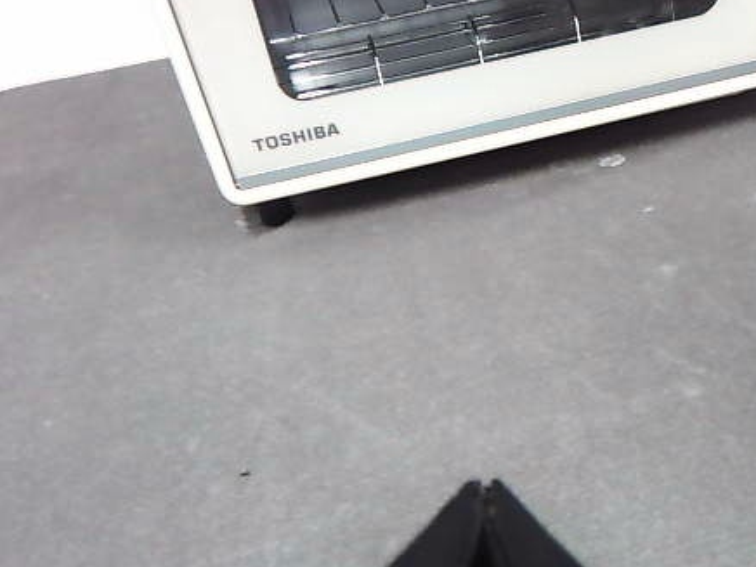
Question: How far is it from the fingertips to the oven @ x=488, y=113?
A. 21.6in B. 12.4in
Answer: B

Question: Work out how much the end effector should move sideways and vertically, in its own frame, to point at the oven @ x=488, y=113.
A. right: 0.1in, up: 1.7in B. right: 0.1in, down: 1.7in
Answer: A

